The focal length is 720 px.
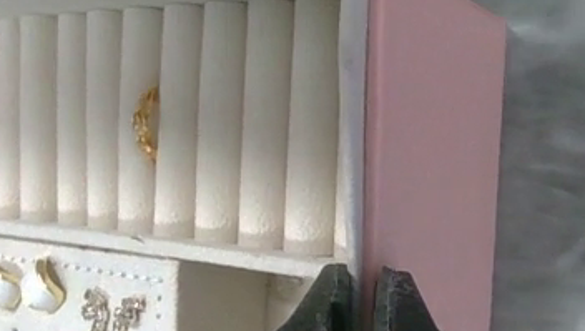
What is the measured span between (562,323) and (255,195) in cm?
9.6

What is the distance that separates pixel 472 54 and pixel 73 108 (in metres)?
0.11

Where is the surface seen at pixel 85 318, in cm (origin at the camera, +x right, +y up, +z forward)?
(-5.4, -4.1, 19.8)

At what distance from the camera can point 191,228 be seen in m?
0.19

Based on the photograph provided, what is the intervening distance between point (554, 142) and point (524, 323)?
0.05 metres

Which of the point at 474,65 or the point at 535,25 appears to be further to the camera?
the point at 535,25

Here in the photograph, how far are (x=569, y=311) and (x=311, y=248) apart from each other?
0.08 metres

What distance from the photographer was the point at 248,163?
17.7cm

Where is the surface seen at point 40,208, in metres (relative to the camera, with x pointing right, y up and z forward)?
(-0.070, -0.013, 0.217)

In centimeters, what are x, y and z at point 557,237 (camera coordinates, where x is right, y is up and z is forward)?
(7.6, -2.0, 19.8)

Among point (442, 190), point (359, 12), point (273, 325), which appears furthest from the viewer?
point (273, 325)

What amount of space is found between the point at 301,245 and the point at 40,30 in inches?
4.12

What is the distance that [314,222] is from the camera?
0.17 meters

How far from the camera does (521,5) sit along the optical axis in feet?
0.68

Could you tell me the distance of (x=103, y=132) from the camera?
0.20m

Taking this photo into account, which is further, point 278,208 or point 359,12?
point 278,208

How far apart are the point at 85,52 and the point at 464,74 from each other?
0.10m

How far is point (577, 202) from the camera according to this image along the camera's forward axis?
0.20 meters

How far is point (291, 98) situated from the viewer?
6.77 inches

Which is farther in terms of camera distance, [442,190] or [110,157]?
[110,157]

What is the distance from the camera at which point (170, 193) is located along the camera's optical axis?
190mm

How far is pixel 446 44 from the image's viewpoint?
0.17 m

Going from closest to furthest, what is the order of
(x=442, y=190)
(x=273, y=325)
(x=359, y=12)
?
(x=359, y=12) → (x=442, y=190) → (x=273, y=325)
